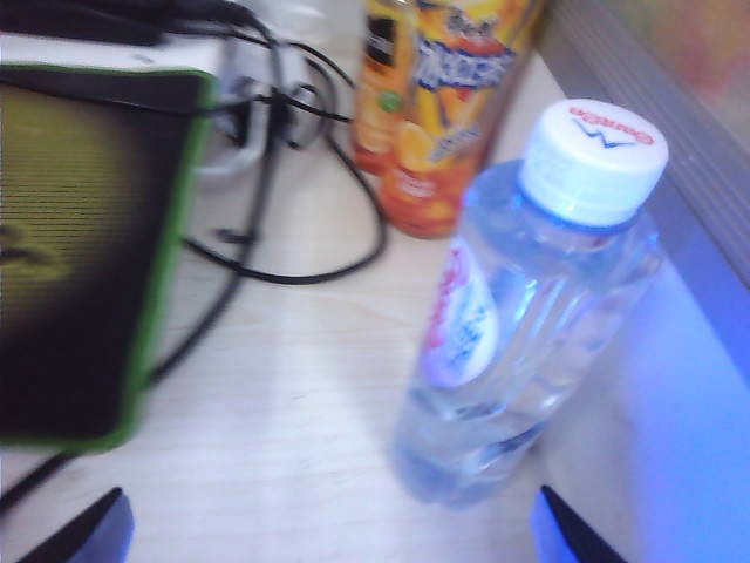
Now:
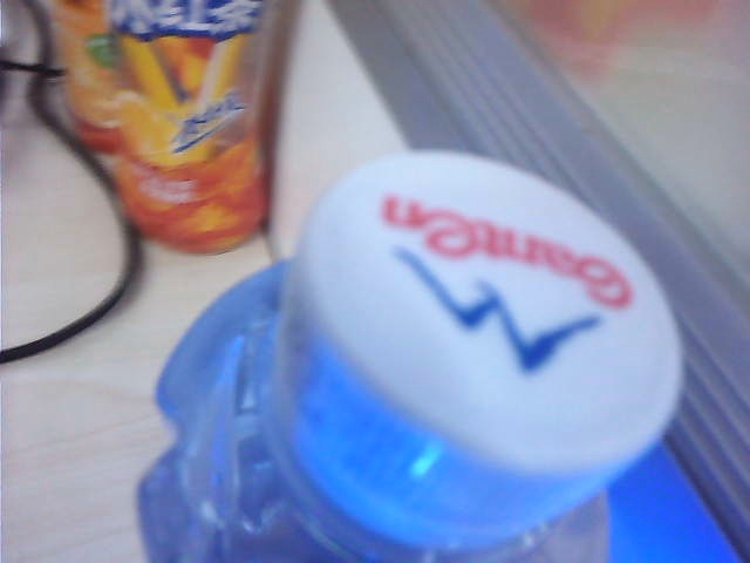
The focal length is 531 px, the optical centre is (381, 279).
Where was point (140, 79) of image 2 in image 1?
[420, 114]
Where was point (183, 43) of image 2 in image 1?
[454, 91]
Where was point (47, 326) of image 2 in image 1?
[330, 267]
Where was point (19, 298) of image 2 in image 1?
[314, 249]
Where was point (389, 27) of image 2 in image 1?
[592, 78]
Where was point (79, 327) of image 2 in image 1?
[348, 271]
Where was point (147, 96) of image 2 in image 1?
[420, 125]
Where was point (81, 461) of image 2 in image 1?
[347, 345]
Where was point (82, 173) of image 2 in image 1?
[351, 181]
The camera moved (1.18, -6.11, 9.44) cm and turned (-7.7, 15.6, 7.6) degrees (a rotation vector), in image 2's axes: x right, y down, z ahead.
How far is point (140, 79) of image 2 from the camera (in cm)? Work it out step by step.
Match in image 1: (420, 114)
Lens distortion: small
With the camera's turn undone = (420, 114) rotated by (7.7, -15.6, -7.6) degrees = (243, 33)
Shift in x = 243 - 140 = 103 px
Pixels from centre = 243 - 381 = -138 px
Depth = (focal length * move right - pixels from centre * move ahead) / shift = (531 * 1.18 - (-138) * 9.44) / 103 = (626.58 - (-1302.72)) / 103 = 1929.3 / 103 = 18.7 cm
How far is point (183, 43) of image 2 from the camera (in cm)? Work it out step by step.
Match in image 1: (454, 91)
Lens distortion: small
With the camera's turn undone = (454, 91) rotated by (7.7, -15.6, -7.6) degrees = (276, 6)
Shift in x = 276 - 183 = 93 px
Pixels from centre = 276 - 381 = -105 px
Depth = (focal length * move right - pixels from centre * move ahead) / shift = (531 * 1.18 - (-105) * 9.44) / 93 = (626.58 - (-991.2)) / 93 = 1617.78 / 93 = 17.4 cm
